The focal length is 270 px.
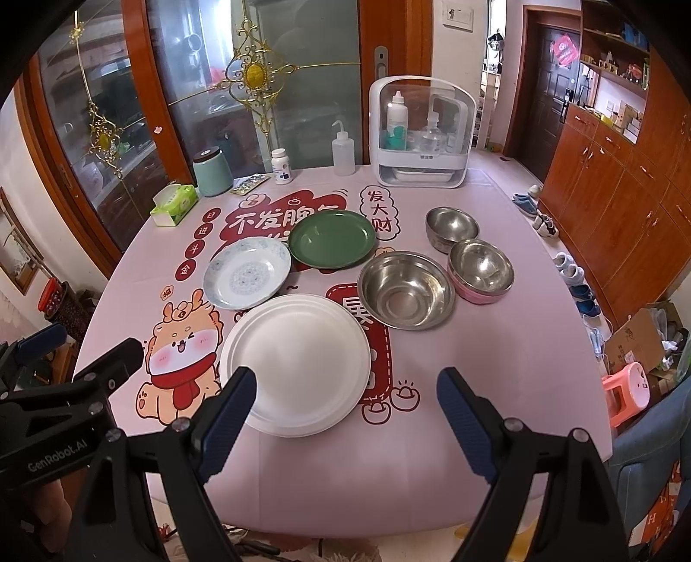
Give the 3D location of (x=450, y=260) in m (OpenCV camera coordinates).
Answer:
(0.170, -0.061, 0.404)

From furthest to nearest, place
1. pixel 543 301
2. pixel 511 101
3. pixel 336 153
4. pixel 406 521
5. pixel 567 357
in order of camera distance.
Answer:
pixel 511 101
pixel 336 153
pixel 543 301
pixel 567 357
pixel 406 521

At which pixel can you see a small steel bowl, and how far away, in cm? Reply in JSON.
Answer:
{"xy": [451, 227], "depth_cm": 49.8}

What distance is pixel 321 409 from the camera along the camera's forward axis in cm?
33.7

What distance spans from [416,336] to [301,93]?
715 mm

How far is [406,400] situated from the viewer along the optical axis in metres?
0.345

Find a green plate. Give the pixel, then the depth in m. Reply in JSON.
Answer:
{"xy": [331, 238], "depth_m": 0.537}

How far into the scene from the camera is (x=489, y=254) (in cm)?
41.8

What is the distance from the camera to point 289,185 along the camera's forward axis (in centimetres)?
69.4

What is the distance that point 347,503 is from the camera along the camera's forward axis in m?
0.263

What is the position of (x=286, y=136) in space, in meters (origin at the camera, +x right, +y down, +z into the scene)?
(-0.187, -0.502, 0.697)

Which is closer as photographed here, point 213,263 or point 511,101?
point 213,263

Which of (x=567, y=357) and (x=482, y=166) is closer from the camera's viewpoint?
(x=567, y=357)

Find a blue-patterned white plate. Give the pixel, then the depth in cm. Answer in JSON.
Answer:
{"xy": [247, 273], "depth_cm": 49.2}

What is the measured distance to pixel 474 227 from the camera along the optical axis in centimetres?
46.7

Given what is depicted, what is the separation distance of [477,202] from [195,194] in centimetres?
82.4

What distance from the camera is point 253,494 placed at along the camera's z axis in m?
0.267

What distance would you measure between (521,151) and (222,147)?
3.346 meters

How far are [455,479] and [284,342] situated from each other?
12.96 inches

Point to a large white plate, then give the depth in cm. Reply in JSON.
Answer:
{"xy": [298, 363], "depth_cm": 38.4}

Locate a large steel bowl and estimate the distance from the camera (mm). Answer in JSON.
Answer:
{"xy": [406, 290], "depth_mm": 454}

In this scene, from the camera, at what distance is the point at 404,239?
534mm
